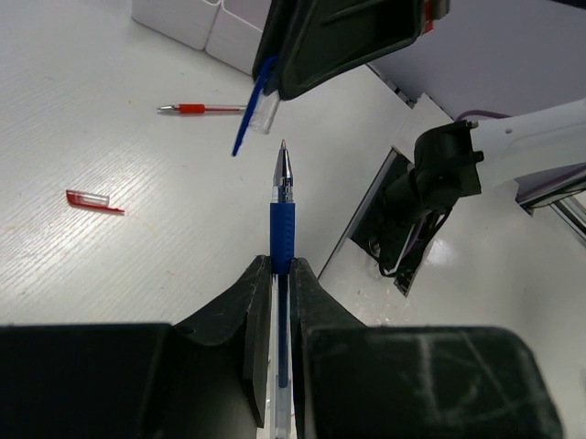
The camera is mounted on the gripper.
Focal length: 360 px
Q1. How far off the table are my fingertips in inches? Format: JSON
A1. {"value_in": 8.5}

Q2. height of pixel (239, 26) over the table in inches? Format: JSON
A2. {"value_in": 2.5}

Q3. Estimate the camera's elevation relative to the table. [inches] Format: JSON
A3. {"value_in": 13.6}

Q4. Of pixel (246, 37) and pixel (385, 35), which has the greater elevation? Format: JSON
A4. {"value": "pixel (385, 35)"}

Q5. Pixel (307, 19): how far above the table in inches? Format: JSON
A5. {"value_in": 10.3}

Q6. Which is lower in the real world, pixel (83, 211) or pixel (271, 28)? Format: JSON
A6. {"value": "pixel (83, 211)"}

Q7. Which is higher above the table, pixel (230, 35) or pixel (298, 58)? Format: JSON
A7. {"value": "pixel (298, 58)"}

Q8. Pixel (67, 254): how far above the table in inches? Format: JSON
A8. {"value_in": 0.0}

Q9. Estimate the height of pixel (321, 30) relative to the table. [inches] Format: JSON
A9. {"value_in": 10.2}

